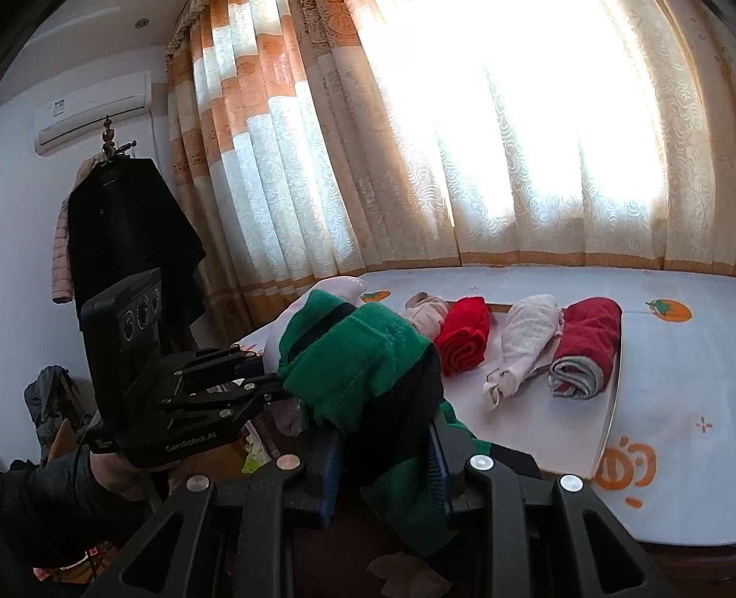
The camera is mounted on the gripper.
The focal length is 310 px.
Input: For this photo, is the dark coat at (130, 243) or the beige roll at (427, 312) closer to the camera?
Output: the beige roll
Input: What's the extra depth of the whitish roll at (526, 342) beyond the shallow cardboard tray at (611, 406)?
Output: 3.1 in
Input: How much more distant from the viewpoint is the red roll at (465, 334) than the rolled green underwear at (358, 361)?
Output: 8.8 in
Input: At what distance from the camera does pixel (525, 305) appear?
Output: 12.0 in
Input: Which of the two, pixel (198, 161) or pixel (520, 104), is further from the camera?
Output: pixel (198, 161)
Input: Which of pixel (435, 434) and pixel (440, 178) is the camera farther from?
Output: pixel (440, 178)
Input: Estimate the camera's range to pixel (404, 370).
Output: 3.7 in
